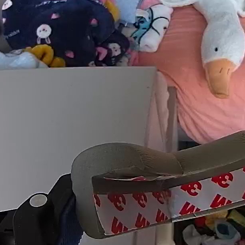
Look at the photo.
What is the distance between the camera and the point at (81, 90) (centimetres)? A rough figure will do. Format: JSON -> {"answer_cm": 34}
What is the distance between the camera and the point at (145, 195) (centimetres)? A rough figure will do. Format: JSON -> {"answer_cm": 10}
What is the distance between the camera and the point at (118, 242) (centimetres)? A rough figure will do. Format: JSON -> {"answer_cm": 21}
What is the distance between the camera and the point at (84, 94) (centimetres)? A rough figure will do. Format: JSON -> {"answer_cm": 33}
What is the distance between the camera and the point at (230, 24) (centimetres)? A rough figure will do. Format: JSON -> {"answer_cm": 65}
What is the distance between the camera and the point at (26, 182) (centimetres)? A rough figure will do. Format: JSON -> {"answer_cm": 27}
